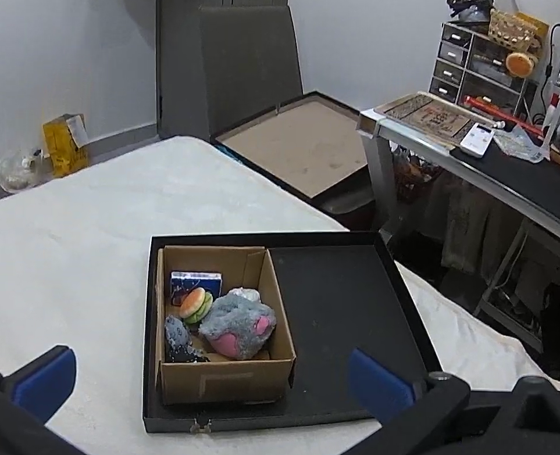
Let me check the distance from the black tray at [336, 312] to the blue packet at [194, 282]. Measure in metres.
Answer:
Somewhere around 0.225 metres.
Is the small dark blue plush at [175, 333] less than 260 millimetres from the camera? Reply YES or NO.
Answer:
NO
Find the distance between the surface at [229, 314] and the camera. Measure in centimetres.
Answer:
About 53.5 centimetres from the camera.
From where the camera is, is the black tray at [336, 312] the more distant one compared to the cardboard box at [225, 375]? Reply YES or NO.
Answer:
YES
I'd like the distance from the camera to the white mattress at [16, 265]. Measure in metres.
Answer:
It's roughly 0.645 metres from the lens.
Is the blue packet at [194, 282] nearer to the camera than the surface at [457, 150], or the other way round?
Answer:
The blue packet at [194, 282] is nearer.
